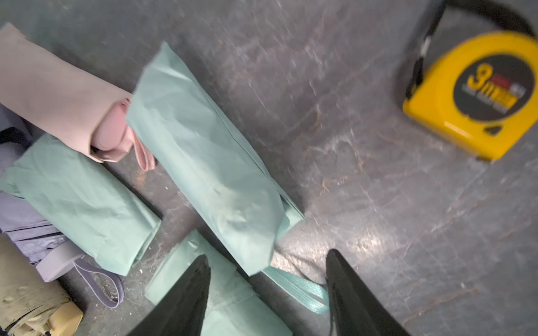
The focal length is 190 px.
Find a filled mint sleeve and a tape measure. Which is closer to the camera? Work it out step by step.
Filled mint sleeve: at (203, 163), depth ≈ 13.7 cm
Tape measure: at (480, 96), depth ≈ 10.8 cm
Compare the depths: 10.8 < 13.7
Closer to the camera: tape measure
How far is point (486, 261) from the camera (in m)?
0.14
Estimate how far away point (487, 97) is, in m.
0.11
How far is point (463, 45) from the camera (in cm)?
10.8
